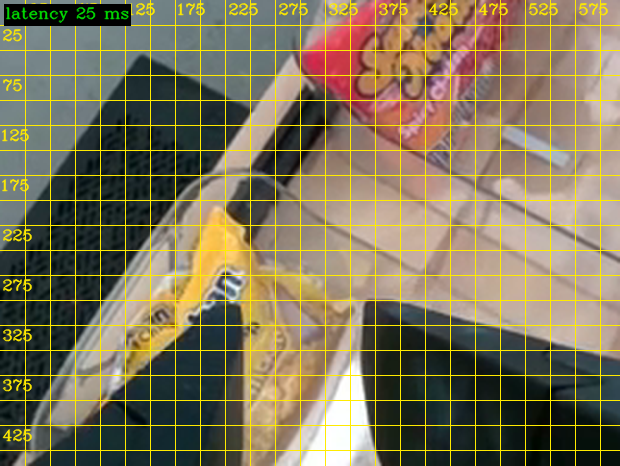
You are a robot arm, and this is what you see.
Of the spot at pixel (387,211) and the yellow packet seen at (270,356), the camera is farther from the spot at pixel (387,211).
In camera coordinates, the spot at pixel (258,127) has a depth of 48.1 centimetres.
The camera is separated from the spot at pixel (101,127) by 81.0 centimetres.
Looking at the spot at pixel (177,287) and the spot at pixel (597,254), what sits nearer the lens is the spot at pixel (177,287).
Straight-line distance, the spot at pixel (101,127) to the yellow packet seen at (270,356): 50.6 centimetres.
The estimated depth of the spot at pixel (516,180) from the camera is 46.4 centimetres.
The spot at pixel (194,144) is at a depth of 78.6 centimetres.
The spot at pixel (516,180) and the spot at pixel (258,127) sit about 15.6 centimetres from each other.
